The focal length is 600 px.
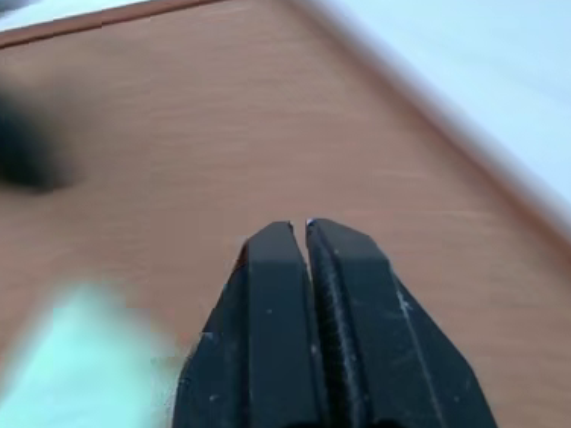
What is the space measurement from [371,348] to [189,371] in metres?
0.020

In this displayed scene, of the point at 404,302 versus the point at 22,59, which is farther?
the point at 22,59

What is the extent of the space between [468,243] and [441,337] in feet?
0.502

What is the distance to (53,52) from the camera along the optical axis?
31.9 centimetres

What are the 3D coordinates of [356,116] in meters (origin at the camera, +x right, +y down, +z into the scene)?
(0.032, -0.045, 0.274)

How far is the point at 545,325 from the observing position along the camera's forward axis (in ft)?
0.632

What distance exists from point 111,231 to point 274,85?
0.116 meters

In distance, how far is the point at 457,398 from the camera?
0.064 m

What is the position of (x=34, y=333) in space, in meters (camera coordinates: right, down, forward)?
(-0.081, 0.039, 0.190)

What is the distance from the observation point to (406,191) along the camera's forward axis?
23.6 centimetres

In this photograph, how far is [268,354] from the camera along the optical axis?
0.065 m

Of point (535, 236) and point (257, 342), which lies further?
point (535, 236)

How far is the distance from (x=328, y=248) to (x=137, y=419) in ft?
0.379

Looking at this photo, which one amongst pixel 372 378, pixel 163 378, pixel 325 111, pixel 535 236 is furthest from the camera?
pixel 325 111

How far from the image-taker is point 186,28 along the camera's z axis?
1.106 feet

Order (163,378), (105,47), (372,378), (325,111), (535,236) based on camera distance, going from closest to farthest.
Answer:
(372,378), (163,378), (535,236), (325,111), (105,47)

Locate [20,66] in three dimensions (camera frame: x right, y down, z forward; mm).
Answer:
(-142, -80, 308)

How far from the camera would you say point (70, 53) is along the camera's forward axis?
31.8 cm

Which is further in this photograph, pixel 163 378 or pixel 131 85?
pixel 131 85

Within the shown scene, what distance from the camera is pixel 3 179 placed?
0.243 metres

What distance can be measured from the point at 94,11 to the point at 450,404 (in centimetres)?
38.7

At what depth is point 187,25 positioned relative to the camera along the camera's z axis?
0.340 meters

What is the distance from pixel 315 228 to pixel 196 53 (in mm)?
248
